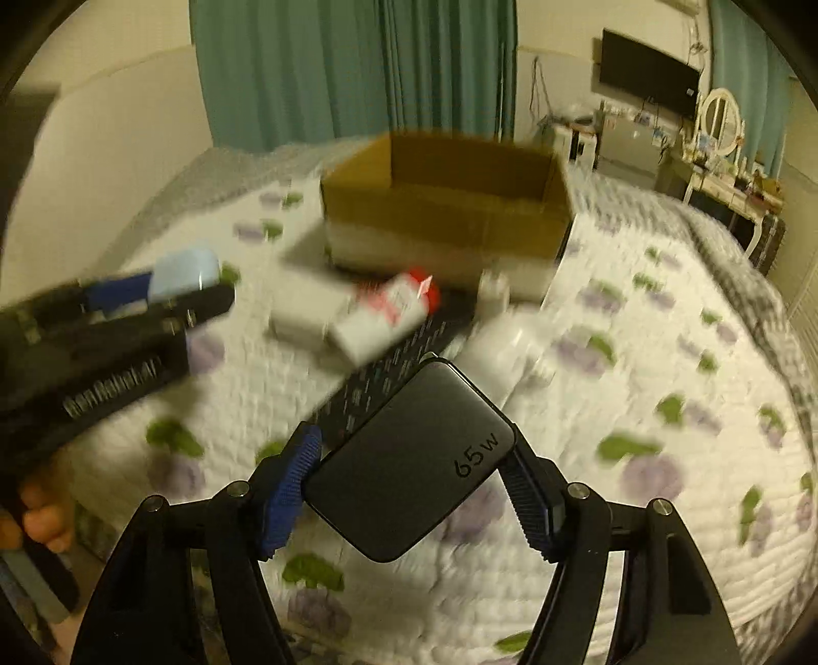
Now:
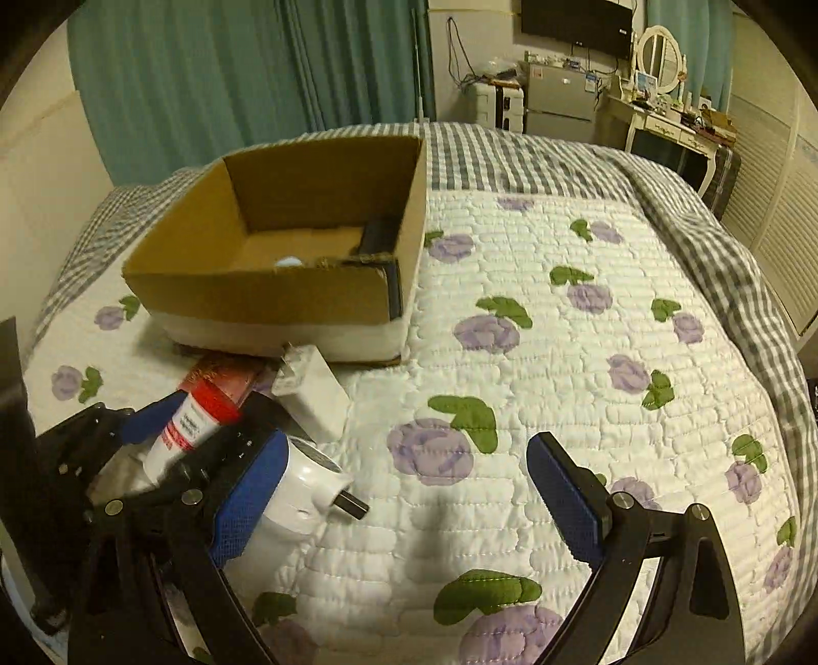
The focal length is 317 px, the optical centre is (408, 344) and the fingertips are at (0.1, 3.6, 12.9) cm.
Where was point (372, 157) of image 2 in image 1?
[516, 163]
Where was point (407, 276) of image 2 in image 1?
[565, 240]
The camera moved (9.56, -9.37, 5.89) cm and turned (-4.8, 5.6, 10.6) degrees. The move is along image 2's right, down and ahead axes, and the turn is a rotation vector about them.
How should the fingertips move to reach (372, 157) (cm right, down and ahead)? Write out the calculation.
In image 1: (516, 163)
Lens distortion: too large to triangulate
Estimated depth ≈ 26.7 cm
Right of the camera ≈ -3.5 cm
Down from the camera ≈ -18.1 cm
From the fingertips = (right, down, depth) − fingertips = (-3.5, -18.1, 26.7) − (0.1, 3.6, 12.9) = (-3.6, -21.7, 13.8) cm
Between the fingers? no
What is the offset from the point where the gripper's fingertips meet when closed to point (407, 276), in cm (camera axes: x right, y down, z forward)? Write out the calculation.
In image 1: (565, 240)
Lens distortion: too large to triangulate
Estimated depth ≈ 18.8 cm
Right of the camera = (x − centre x) × depth ÷ focal length = (407 − 408) × 18.8 ÷ 317 = -0.1 cm
Down from the camera = (y − centre y) × depth ÷ focal length = (276 − 344) × 18.8 ÷ 317 = -4.0 cm
From the fingertips = (right, down, depth) − fingertips = (-0.1, -4.0, 18.8) − (0.1, 3.6, 12.9) = (-0.2, -7.6, 5.9) cm
Between the fingers? no
